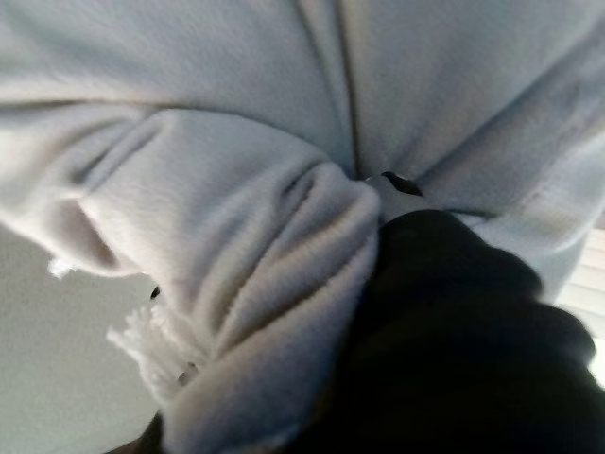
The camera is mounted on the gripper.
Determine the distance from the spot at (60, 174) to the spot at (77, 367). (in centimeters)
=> 88.7 cm
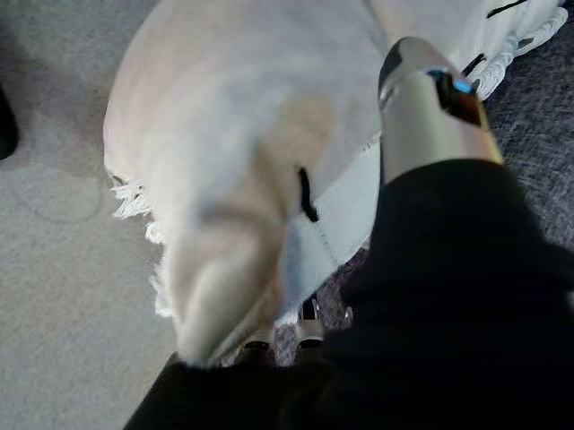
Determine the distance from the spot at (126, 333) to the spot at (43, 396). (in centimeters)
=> 12.0 cm
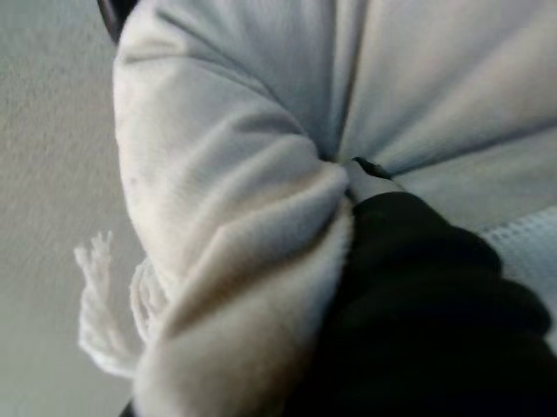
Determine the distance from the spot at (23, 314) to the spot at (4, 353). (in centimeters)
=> 10.5 cm
